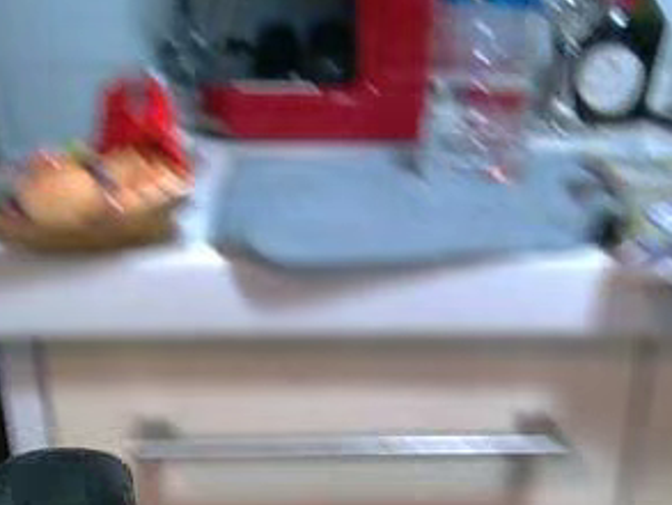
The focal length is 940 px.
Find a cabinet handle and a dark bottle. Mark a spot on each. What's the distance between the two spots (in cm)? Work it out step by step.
Cabinet handle: at (537, 437), depth ~ 49.5 cm
Dark bottle: at (620, 51), depth ~ 75.2 cm
Gap across the image ~ 32.2 cm
Depth gap = 75.2 - 49.5 = 25.7 cm
Distance = sqrt(gap across the image**2 + depth gap**2) = sqrt(32.2**2 + 25.7**2) = 41.2 cm
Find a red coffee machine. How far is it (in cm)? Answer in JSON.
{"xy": [370, 51], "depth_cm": 71.9}
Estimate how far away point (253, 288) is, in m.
0.441
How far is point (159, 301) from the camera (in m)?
0.442
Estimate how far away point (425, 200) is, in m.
0.479
